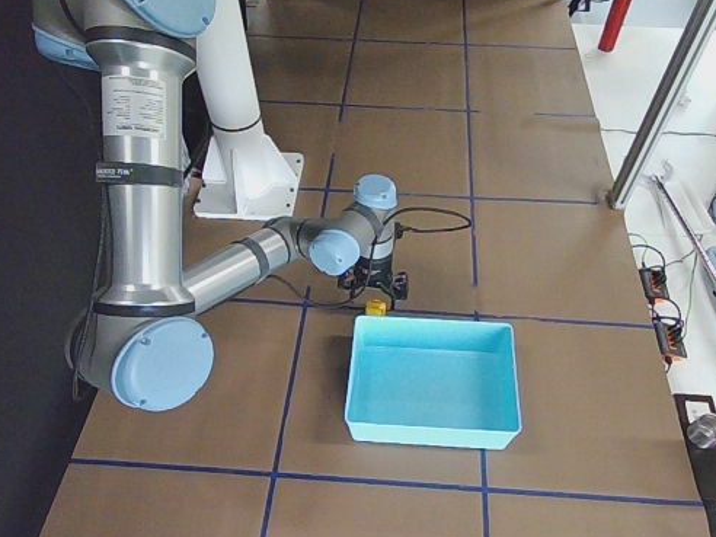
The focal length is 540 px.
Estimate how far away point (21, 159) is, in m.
0.947
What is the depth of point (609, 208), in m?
1.435
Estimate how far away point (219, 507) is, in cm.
98.7
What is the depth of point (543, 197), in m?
1.467
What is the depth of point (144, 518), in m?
0.977
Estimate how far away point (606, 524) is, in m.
0.972
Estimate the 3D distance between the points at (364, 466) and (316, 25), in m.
1.706
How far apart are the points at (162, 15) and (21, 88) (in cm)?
54.6
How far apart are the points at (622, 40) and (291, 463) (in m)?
2.107
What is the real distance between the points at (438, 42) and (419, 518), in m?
1.689
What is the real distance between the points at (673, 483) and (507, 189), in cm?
84.8
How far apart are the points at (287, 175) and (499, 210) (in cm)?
58.2
